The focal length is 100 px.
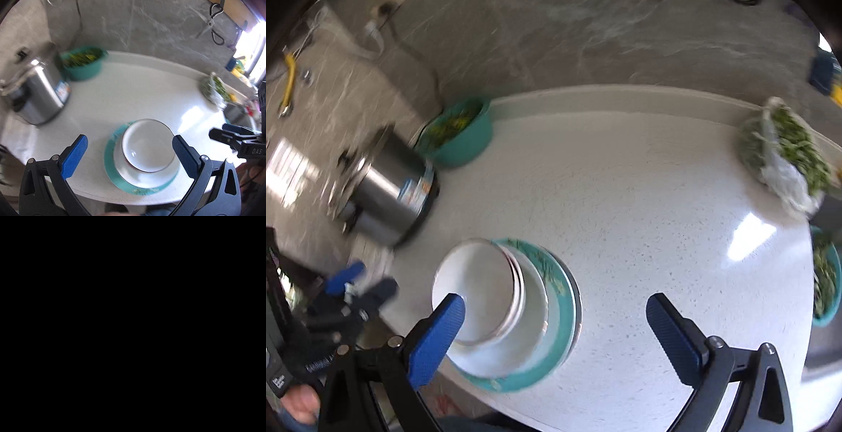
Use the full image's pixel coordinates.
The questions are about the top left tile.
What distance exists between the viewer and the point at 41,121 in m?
0.225

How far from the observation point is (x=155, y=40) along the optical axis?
37.6cm

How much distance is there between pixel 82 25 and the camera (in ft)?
1.047

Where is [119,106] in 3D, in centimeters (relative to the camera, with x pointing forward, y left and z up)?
(33.2, 3.2, 0.3)

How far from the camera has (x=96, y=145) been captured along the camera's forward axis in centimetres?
25.1

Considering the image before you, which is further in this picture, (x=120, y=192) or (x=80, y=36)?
(x=80, y=36)

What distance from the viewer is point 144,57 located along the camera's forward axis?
1.459 feet

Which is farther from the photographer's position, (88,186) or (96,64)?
(96,64)

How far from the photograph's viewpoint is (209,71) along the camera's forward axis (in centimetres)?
44.9

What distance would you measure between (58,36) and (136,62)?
1.473 ft

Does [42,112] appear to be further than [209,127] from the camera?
No

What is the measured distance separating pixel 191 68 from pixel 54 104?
24.70 inches

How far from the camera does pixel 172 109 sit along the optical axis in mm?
348

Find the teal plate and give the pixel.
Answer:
(109, 166)

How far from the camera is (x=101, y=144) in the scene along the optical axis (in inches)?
10.03

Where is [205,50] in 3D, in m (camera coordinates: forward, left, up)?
(0.356, -0.376, 0.285)

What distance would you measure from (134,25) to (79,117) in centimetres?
41.1

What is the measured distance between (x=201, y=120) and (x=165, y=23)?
1.375 ft
